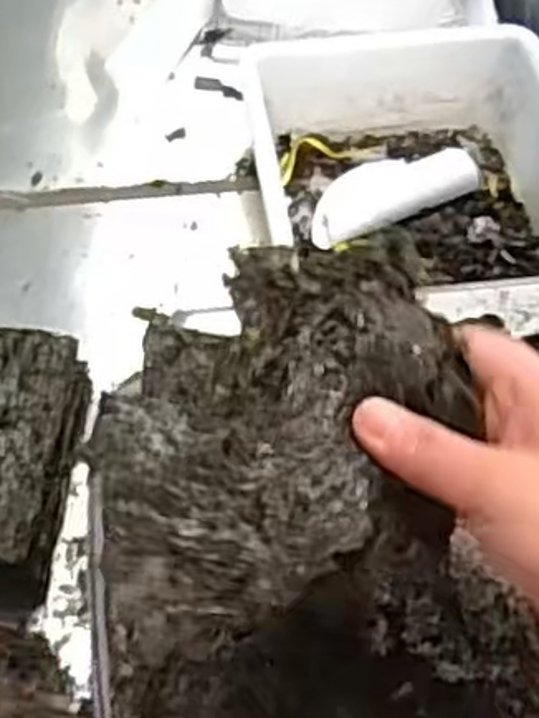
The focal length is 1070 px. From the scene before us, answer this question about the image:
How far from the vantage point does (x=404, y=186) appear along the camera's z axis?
95.1cm

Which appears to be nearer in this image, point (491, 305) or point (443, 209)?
point (491, 305)

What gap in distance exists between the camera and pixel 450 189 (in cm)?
94.6

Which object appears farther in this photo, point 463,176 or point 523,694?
point 463,176

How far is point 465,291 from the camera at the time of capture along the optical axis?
60.4 centimetres

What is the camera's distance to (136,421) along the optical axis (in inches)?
14.42

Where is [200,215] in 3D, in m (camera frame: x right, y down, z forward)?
(-0.063, -0.132, 0.974)

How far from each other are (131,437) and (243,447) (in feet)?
0.125

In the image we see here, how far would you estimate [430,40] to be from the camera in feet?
3.176

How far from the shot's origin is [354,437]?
1.232 ft

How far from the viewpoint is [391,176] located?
967 mm

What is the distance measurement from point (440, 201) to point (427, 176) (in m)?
0.029

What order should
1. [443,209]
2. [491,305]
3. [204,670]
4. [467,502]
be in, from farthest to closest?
[443,209]
[491,305]
[204,670]
[467,502]

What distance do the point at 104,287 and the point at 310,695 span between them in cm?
54.0

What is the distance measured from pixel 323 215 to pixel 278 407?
58.5 cm

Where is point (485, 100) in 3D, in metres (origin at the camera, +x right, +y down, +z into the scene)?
(0.206, -0.246, 1.000)

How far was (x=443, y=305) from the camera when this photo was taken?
0.602 m

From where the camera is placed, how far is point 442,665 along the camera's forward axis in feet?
1.455

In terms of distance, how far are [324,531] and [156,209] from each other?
650 millimetres

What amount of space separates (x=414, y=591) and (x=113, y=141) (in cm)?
67.5

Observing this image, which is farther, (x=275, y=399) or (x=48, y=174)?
(x=48, y=174)

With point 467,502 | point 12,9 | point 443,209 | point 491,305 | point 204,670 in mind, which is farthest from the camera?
point 12,9

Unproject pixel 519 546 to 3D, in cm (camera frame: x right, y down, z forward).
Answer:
(7.7, 5.7, 33.4)
